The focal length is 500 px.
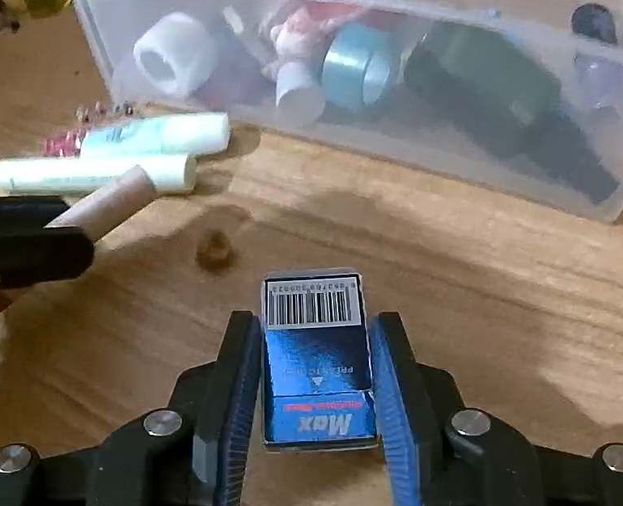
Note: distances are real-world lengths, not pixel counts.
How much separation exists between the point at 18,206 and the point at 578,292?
198 millimetres

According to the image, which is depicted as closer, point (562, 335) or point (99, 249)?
point (562, 335)

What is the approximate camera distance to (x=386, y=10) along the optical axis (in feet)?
0.473

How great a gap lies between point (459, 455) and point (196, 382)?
0.052 meters

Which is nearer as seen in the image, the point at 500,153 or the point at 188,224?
the point at 500,153

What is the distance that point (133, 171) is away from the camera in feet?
0.558

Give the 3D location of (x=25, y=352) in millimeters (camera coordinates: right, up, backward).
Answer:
(-106, -39, -163)

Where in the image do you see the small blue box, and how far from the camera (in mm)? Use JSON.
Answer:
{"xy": [317, 381], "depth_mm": 119}

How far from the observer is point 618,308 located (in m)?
0.150

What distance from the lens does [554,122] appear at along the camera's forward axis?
0.150 m

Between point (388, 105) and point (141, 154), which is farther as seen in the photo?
point (141, 154)

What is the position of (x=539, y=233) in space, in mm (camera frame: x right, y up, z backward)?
(85, 6, -174)

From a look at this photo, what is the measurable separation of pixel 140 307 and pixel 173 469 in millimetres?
106

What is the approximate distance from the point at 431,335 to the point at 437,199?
0.059 meters

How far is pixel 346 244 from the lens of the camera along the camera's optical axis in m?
0.180

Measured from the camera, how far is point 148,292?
0.576 feet

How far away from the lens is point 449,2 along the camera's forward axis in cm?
27.7

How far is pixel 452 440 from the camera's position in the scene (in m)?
0.077
